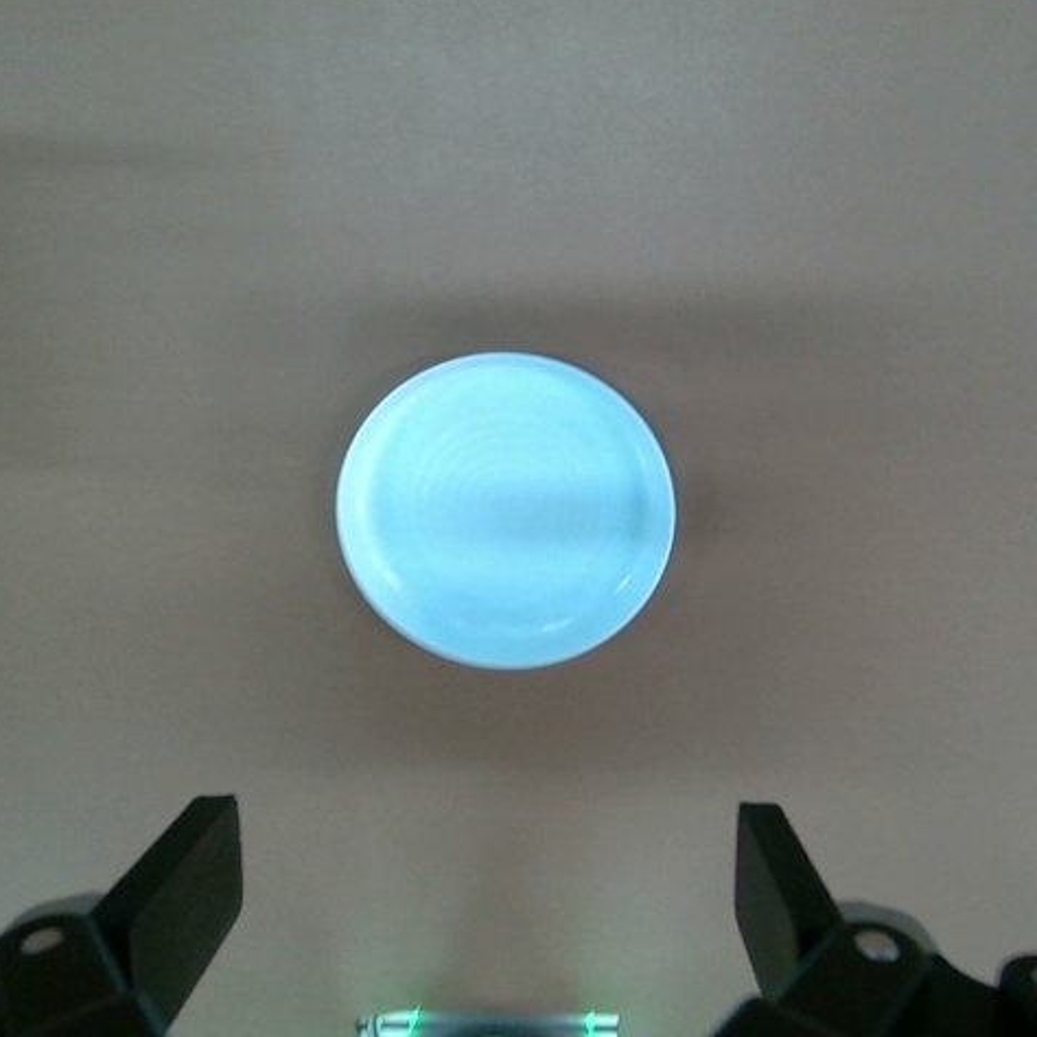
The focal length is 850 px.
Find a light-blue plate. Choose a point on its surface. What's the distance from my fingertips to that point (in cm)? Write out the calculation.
Where the fingertips would meet: at (496, 823), depth ≈ 16.4 cm
Light-blue plate: at (506, 488), depth ≈ 48.1 cm
Ahead = object depth - fingertip depth = 48.1 - 16.4 = 31.7 cm
Right of the fingertips ≈ -1.5 cm
Down from the fingertips ≈ -7.5 cm
Distance = sqrt(ahead^2 + right^2 + down^2) = sqrt(31.7^2 + (-1.5)^2 + (-7.5)^2) = 32.6 cm
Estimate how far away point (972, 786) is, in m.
0.557
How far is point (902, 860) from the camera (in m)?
0.582
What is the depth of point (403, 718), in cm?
54.3
